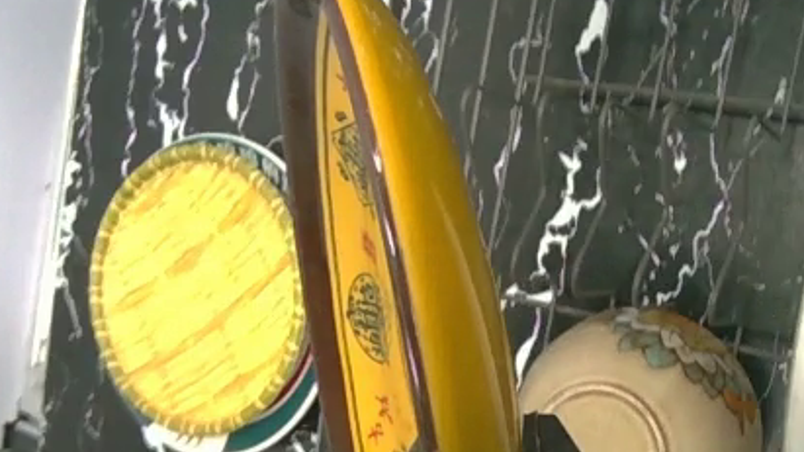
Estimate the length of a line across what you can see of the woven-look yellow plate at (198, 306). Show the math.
Actual span ≈ 18.0 cm
Edge pixels: (175, 145), (213, 434)
Span in pixels = √((213 − 175)² + (434 − 145)²) = 291 px
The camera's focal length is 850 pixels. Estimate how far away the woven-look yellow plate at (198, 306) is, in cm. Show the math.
Distance = focal length × actual span / span in pixels = 850 × 18.0 / 291 = 52.6 cm
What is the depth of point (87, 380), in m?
0.608
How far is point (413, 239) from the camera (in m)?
0.097
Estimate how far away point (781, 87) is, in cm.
39.4
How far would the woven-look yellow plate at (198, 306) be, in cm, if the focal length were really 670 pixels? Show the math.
Distance = focal length × actual span / span in pixels = 670 × 18.0 / 291 = 41.4 cm
